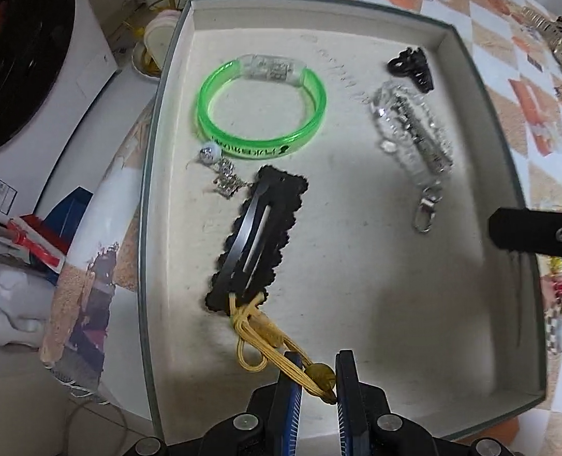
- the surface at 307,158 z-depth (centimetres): 18.2
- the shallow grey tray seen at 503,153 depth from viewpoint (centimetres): 16.8
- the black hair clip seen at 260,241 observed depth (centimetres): 16.2
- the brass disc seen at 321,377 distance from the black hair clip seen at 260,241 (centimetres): 7.7
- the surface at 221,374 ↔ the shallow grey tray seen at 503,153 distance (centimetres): 21.4
